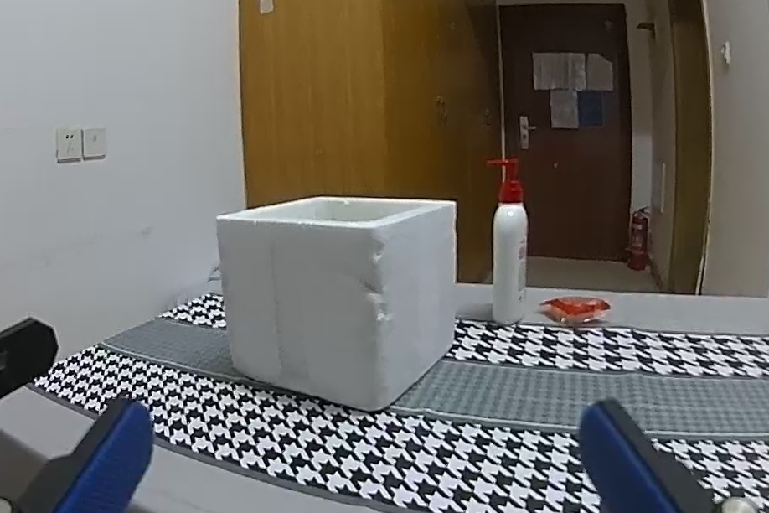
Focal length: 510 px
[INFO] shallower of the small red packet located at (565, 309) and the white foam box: white foam box
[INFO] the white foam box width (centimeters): 23.0
